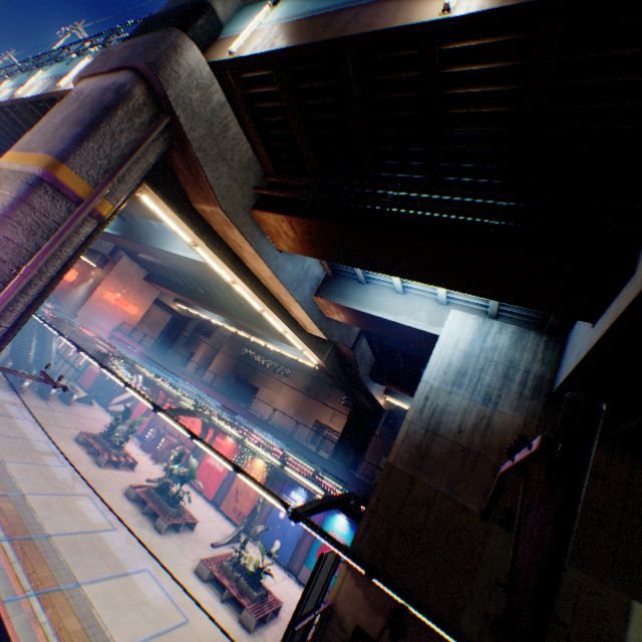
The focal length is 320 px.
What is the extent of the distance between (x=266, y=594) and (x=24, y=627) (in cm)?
995

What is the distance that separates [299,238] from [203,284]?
959 inches

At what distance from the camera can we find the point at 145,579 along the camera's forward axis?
13.7 metres

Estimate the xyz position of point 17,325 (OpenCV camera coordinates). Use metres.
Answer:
(-7.15, 0.11, 7.57)

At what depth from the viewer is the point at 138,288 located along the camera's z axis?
39.9 m

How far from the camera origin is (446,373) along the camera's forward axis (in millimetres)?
11148

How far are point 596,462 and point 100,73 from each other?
16584mm

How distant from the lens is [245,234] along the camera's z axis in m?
10.5

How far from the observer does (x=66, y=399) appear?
2872 centimetres

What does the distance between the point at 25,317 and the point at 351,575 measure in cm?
1114

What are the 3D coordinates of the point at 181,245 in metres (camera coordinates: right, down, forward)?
(-9.00, -4.87, 20.64)

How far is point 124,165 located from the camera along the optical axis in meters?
7.41

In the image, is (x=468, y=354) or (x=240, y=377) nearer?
(x=468, y=354)

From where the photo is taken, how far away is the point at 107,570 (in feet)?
42.8

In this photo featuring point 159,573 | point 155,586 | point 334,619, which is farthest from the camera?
point 159,573

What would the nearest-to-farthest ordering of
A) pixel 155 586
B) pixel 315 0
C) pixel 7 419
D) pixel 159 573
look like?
pixel 315 0 → pixel 155 586 → pixel 159 573 → pixel 7 419

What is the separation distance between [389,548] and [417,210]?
9.49 meters

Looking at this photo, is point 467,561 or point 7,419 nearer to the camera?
point 467,561

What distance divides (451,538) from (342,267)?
10495mm

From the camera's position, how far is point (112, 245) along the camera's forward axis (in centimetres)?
3647

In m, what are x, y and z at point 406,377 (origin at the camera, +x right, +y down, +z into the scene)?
(6.11, 4.04, 22.88)

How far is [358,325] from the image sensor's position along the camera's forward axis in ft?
50.5
